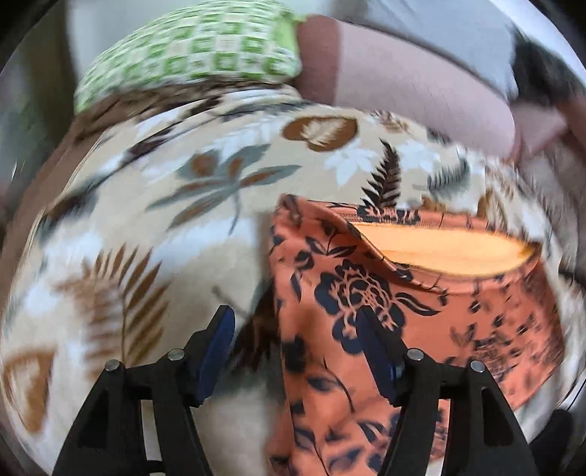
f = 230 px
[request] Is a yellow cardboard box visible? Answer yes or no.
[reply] no
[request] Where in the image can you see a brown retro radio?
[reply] I can't find the brown retro radio in this picture.
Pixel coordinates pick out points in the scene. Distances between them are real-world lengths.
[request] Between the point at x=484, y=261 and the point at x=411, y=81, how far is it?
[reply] I'd say 44.8 cm.
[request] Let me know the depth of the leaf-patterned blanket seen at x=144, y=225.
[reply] Depth: 21.2 cm.
